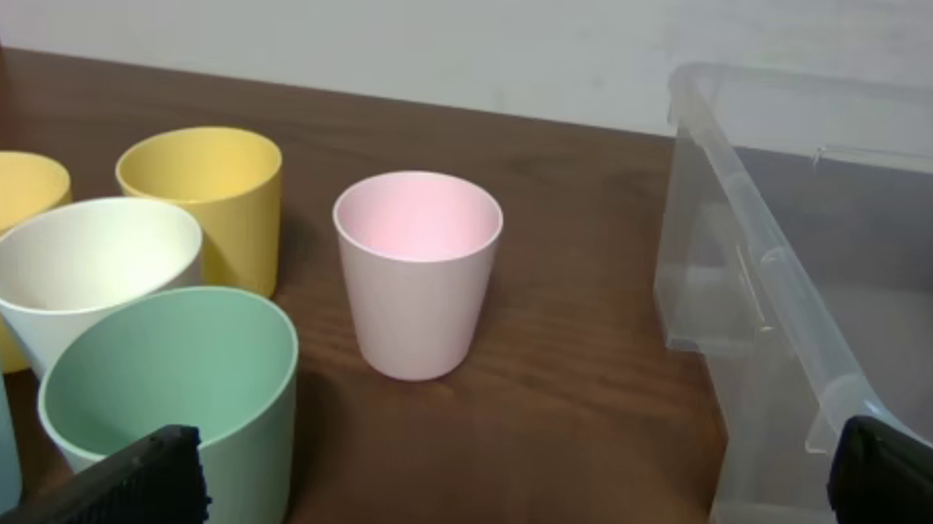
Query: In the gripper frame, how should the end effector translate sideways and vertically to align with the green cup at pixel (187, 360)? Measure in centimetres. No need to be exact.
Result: 12 cm left, then 9 cm down.
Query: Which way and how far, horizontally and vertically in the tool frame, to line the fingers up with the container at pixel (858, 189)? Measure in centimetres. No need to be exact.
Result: 21 cm right, then 8 cm down.
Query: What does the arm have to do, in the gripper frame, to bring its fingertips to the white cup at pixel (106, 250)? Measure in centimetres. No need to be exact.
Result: 18 cm left, then 7 cm down, then 18 cm forward.
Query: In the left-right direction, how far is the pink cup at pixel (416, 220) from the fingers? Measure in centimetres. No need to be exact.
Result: 5 cm left.
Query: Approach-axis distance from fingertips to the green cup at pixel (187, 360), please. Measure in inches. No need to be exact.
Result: Approximately 5 in.
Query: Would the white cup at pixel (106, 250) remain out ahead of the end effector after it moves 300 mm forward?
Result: No.
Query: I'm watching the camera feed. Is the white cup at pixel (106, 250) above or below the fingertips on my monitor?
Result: Above.
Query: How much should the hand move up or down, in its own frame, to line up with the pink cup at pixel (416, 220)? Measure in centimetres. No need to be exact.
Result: 8 cm down.
